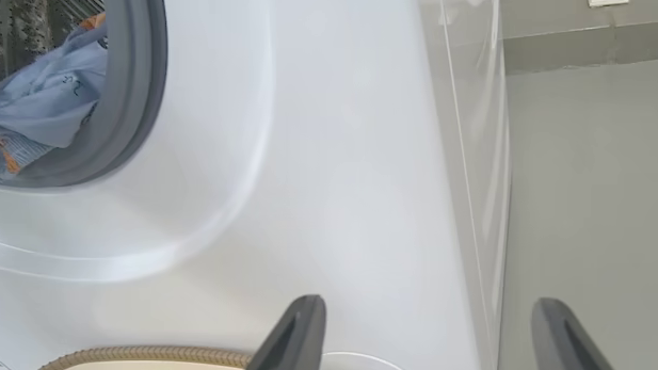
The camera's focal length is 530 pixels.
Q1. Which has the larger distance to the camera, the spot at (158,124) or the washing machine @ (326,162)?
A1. spot at (158,124)

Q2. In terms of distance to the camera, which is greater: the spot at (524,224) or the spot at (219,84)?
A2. spot at (524,224)

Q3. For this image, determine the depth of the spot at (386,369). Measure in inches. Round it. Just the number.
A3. 16

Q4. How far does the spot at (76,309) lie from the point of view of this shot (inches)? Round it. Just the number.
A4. 19

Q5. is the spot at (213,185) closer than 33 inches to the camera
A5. yep

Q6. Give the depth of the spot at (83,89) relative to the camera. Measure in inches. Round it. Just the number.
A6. 14

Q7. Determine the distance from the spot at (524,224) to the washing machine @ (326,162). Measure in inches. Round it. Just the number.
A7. 17

